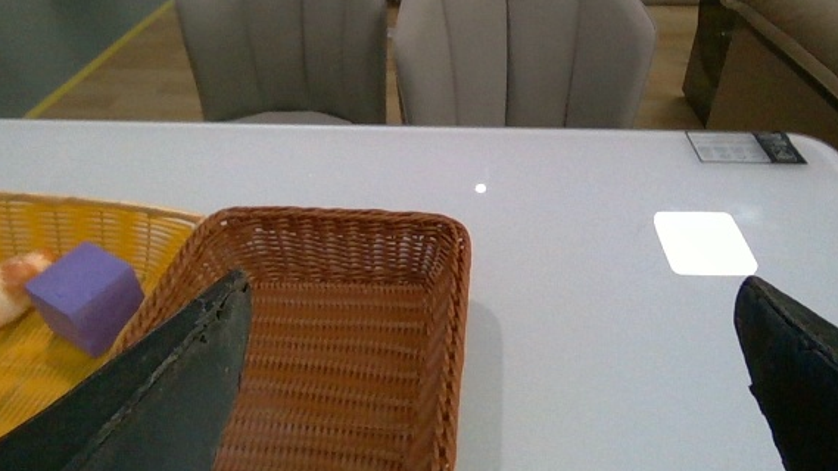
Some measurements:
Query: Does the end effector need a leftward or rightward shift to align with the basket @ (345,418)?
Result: left
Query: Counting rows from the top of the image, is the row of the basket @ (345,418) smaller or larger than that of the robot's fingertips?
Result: larger
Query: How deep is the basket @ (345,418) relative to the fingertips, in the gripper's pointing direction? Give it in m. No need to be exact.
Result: 0.20 m
